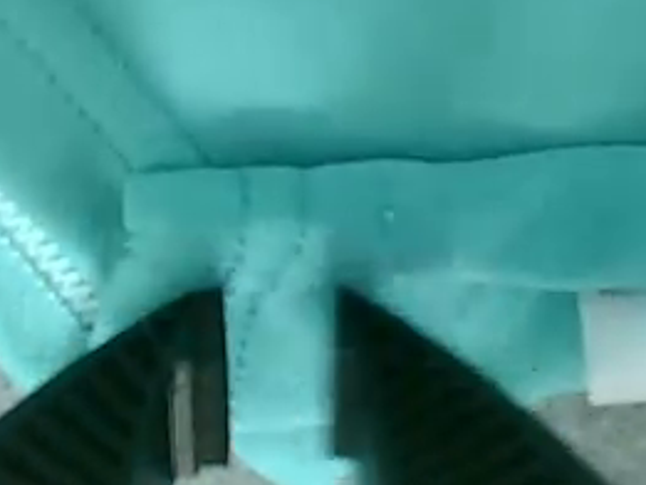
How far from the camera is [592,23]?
122mm

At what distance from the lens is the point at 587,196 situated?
4.97 inches

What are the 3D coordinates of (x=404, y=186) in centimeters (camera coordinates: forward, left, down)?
(12.5, -0.9, -0.6)

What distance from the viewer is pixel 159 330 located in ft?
0.393

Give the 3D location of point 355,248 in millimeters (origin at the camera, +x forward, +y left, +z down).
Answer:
(126, -4, 1)

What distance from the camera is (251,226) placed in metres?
0.123

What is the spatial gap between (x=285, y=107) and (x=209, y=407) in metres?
0.033

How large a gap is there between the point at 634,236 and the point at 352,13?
40 millimetres

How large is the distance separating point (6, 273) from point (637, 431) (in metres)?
0.104

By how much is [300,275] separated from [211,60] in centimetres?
2.7

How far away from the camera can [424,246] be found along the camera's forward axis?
0.413ft

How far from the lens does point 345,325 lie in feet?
0.405

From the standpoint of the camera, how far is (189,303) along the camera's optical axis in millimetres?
123

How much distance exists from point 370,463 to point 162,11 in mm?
49

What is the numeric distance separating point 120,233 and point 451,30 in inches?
1.67

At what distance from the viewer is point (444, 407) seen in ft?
0.357

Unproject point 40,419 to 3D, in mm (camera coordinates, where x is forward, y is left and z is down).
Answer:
(106, 26, 16)

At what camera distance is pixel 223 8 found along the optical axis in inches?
4.42
